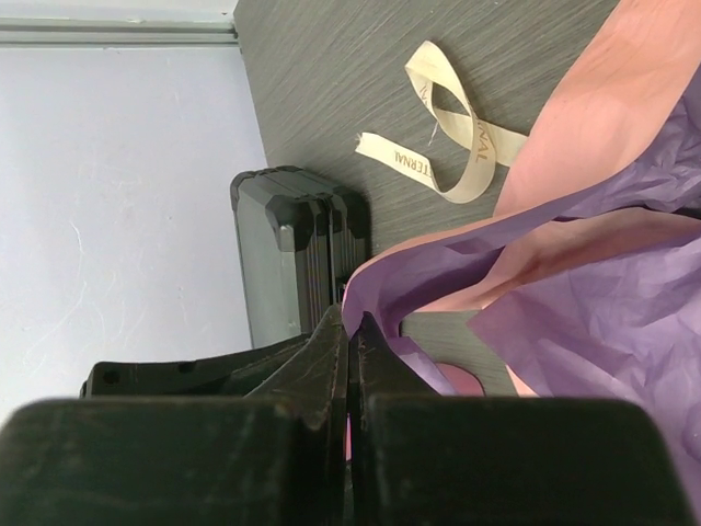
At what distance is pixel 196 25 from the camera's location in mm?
803

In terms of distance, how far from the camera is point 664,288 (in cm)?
20.1

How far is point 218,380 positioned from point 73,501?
194 millimetres

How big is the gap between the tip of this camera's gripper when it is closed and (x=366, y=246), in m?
0.389

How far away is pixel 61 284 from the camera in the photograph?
0.706 meters

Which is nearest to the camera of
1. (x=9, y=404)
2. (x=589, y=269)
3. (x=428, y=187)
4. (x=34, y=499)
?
(x=34, y=499)

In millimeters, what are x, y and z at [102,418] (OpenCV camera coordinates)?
(-18, 11, 34)

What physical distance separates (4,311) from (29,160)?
221 millimetres

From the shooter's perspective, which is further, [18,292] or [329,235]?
[18,292]

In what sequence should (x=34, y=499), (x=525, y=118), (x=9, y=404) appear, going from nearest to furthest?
1. (x=34, y=499)
2. (x=525, y=118)
3. (x=9, y=404)

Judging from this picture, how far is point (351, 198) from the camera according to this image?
51.7 cm

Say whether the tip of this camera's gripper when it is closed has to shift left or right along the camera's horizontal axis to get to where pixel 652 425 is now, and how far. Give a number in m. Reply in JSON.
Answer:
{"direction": "right", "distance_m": 0.022}

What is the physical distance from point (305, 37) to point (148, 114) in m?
0.341

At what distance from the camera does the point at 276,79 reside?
0.677m

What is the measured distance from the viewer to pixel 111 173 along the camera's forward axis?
2.447 ft

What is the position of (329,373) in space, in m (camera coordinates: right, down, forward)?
(-0.004, 0.021, 0.091)

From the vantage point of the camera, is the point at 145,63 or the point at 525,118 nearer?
the point at 525,118

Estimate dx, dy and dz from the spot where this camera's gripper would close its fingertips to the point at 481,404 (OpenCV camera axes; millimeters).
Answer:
(9, -7, -115)

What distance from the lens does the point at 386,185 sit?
491 millimetres

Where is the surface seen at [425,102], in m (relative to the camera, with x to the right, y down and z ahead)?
(0.063, -0.135, 0.395)

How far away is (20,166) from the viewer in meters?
0.694

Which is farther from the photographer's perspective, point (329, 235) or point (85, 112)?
point (85, 112)

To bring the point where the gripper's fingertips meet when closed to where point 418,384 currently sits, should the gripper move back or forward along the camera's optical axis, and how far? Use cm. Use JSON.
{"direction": "back", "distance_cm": 6.3}

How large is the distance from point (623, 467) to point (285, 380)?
64 mm

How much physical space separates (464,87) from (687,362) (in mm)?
250

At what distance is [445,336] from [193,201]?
522mm

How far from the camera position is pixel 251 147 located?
844 millimetres
